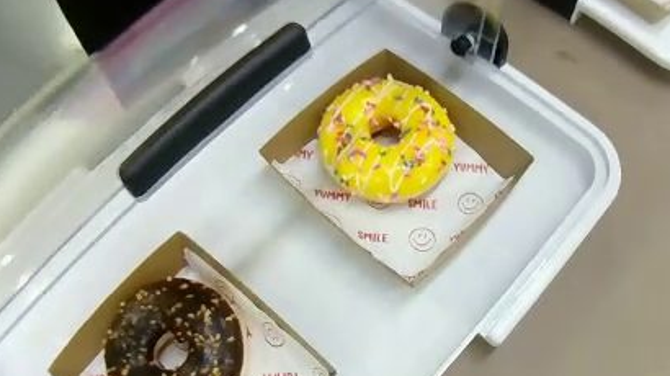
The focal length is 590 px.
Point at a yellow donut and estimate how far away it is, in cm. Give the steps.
Position in the image: (379, 172)
Edge pixels: (341, 95), (432, 186)
Size in pixels = sqrt((432 - 341)**2 + (186 - 95)**2) = 129 px
Physical size ~ 9.0 cm
Distance from the camera = focal length * physical size / size in pixels = 590 * 9.0 / 129 = 41.2 cm
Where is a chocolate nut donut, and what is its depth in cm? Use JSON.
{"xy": [174, 308], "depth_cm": 34.7}
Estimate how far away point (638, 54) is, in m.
0.477
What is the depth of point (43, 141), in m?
0.230
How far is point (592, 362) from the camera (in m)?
0.379
